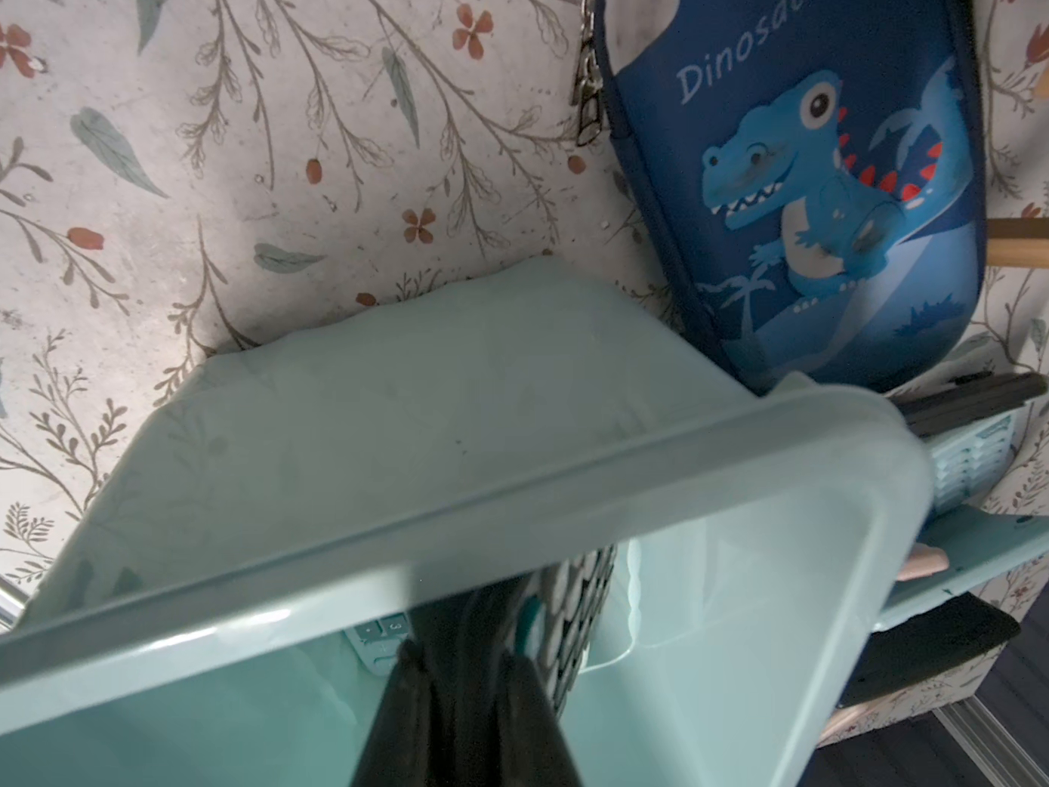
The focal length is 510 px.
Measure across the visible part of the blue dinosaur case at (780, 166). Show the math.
Physical span ≈ 12.5 cm
Endpoints: (624, 168), (979, 164)
Span in pixels = √((979 − 624)² + (168 − 164)²) = 355 px
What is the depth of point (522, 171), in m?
0.194
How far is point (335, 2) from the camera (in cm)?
15.8
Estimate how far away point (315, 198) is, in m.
0.188
